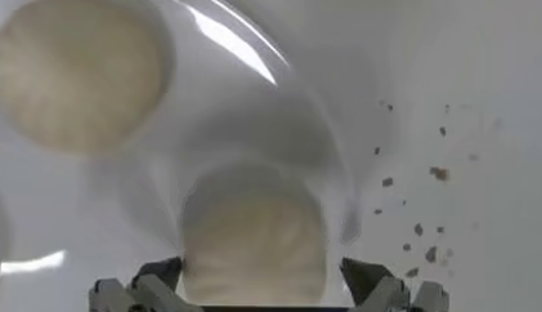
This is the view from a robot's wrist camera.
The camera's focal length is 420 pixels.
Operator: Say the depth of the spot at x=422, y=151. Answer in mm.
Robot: Close to 294 mm.
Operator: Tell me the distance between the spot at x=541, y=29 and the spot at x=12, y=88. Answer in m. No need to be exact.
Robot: About 0.36 m, straight-line.
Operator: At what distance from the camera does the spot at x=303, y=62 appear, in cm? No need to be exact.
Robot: Close to 27 cm.
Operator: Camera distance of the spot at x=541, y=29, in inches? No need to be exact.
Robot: That's 13 in.
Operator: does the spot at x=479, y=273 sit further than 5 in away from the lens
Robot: yep
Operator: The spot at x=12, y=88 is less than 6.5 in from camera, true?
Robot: nope
